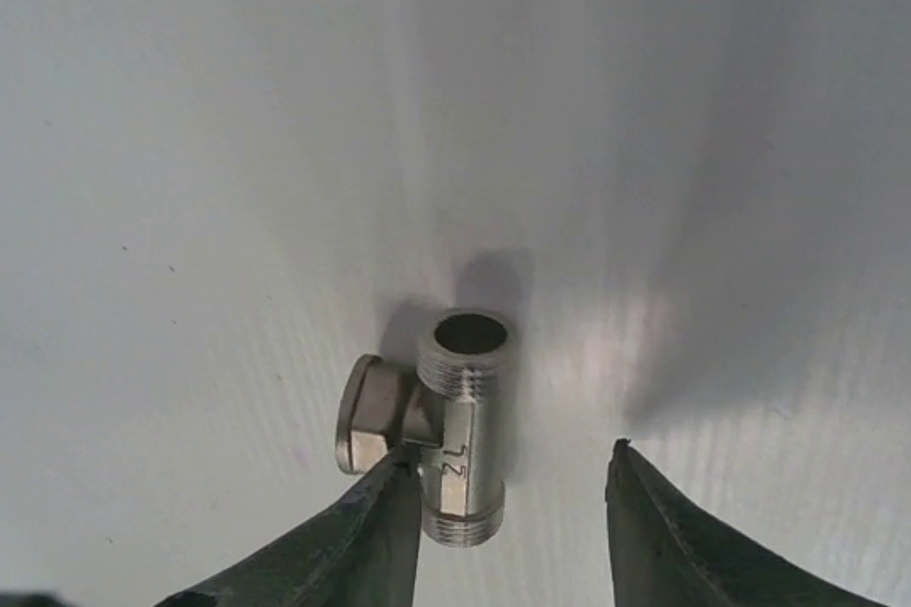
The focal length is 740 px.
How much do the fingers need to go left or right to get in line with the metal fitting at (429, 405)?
It's 16 mm left.
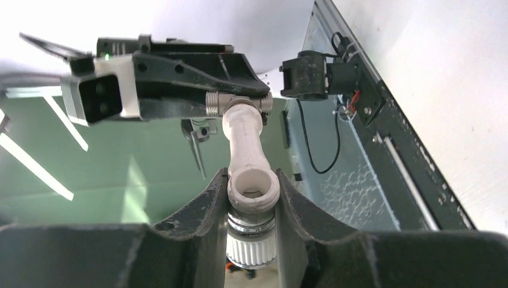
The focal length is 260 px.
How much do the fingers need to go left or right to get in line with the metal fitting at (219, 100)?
It's 27 mm left.
